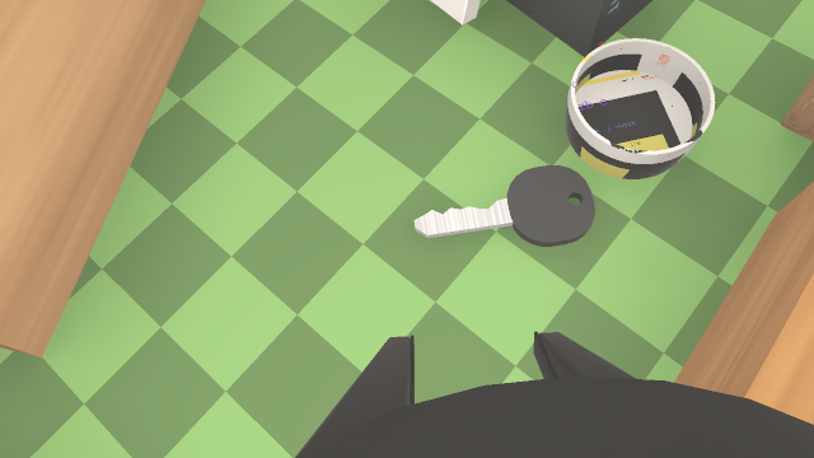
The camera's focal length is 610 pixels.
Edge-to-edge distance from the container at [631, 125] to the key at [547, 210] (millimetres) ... 5
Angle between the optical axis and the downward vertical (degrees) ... 24
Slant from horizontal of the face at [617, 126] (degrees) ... 0
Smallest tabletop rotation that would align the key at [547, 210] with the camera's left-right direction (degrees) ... 8
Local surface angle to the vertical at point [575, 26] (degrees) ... 0
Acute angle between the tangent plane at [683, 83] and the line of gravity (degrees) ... 4
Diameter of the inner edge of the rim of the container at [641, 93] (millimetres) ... 36
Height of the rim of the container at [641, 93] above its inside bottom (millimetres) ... 12
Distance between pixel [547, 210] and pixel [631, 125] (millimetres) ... 37
